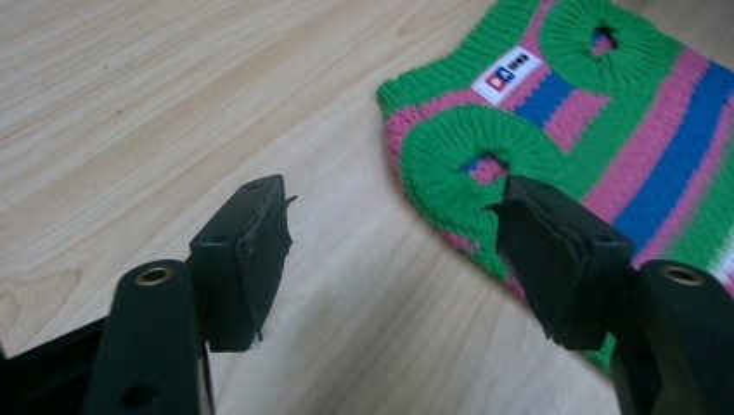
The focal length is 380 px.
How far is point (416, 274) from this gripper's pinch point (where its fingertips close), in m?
0.028

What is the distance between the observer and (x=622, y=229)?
0.463 ft

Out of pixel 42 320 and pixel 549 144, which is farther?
pixel 549 144

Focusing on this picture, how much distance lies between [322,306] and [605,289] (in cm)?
8.4

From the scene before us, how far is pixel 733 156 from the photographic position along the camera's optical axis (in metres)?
0.159

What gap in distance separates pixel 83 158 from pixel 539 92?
0.651 ft

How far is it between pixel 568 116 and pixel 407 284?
107mm

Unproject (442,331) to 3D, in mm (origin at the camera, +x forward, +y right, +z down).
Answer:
(125, 26, 41)

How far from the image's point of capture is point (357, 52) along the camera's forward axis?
0.185m

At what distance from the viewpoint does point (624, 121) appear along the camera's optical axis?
16.6 centimetres

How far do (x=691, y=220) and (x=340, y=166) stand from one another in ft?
0.454

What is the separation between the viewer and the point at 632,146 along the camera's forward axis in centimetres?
16.1

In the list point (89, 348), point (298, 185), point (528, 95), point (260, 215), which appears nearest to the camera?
point (89, 348)

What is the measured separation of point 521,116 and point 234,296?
144 millimetres

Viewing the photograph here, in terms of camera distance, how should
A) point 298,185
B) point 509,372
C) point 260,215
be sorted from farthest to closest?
point 298,185 → point 509,372 → point 260,215

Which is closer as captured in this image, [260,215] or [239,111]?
[260,215]

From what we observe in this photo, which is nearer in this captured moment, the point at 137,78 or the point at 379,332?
the point at 379,332

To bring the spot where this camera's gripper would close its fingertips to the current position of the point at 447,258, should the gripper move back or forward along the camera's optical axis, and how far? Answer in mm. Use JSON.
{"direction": "forward", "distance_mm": 24}

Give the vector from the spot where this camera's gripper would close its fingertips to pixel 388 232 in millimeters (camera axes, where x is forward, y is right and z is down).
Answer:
(28, -2, 3)

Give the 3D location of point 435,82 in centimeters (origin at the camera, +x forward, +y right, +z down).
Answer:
(17.5, 3.3, -5.8)

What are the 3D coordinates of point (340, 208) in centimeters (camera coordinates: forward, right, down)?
(14.4, -1.0, 0.1)

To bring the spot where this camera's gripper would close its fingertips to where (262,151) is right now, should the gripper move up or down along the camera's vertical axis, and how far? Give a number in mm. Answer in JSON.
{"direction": "up", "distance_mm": 30}

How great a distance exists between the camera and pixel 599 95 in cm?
17.2

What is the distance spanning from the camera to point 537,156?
0.513 ft

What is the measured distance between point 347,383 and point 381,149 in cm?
9.1

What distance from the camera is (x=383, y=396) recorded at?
0.115m

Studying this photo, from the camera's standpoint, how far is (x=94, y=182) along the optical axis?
14.6 cm
